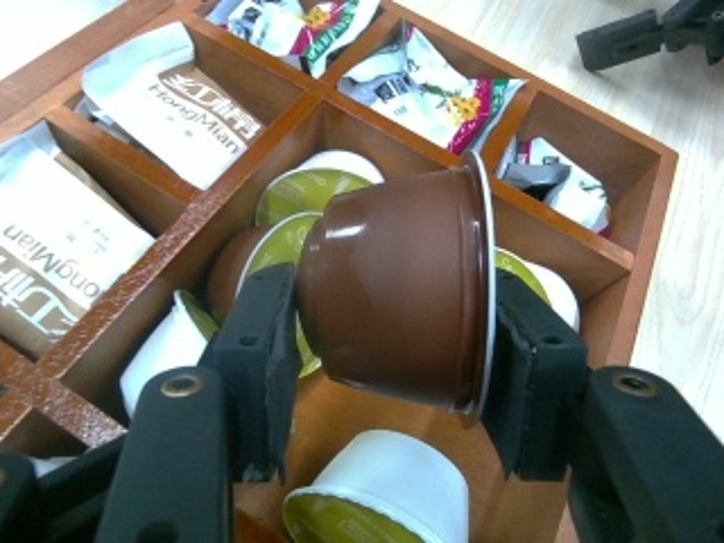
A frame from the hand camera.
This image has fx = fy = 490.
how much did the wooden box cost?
can't tell from the photo
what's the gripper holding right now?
a brown capsule
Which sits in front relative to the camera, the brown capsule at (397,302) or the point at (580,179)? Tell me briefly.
The brown capsule at (397,302).
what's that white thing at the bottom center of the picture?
a white capsule with a green lid
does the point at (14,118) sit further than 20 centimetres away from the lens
No.
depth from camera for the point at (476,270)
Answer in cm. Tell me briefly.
Roughly 8.0 centimetres from the viewpoint.
